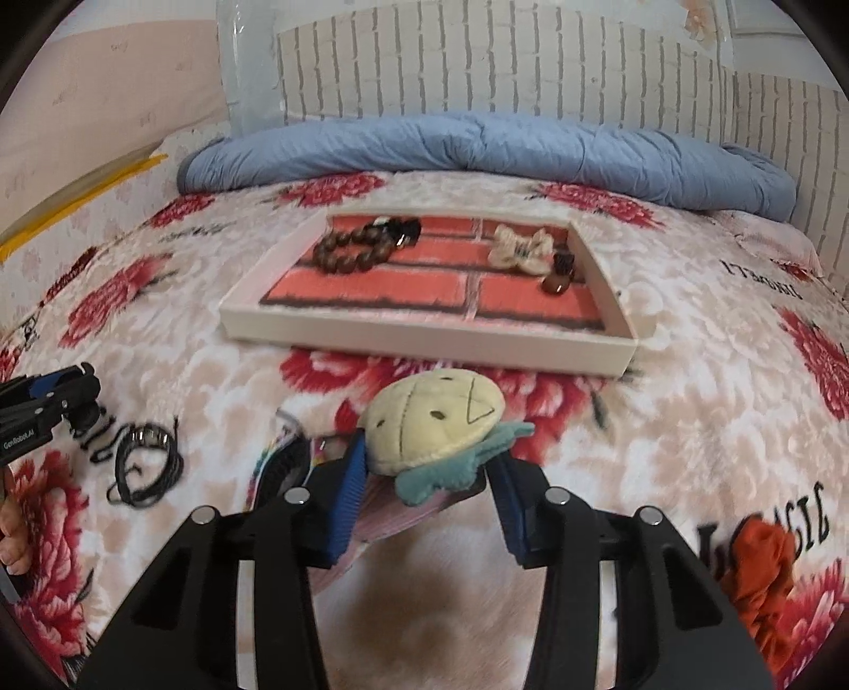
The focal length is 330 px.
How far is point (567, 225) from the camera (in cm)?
36.4
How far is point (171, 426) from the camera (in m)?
0.186
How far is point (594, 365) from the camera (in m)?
0.208
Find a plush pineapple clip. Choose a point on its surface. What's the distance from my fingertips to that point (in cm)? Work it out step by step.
Where the fingertips would meet: pixel (428, 438), depth: about 12.9 cm
Plush pineapple clip: pixel (431, 427), depth: about 10.1 cm
Forward = object depth - fingertip depth = 10.1 - 12.9 = -2.8 cm
Right of the fingertips: about 0.1 cm
Down from the fingertips: about -1.1 cm
Straight-line distance = sqrt(forward^2 + right^2 + down^2) = sqrt((-2.8)^2 + 0.1^2 + (-1.1)^2) = 3.0 cm
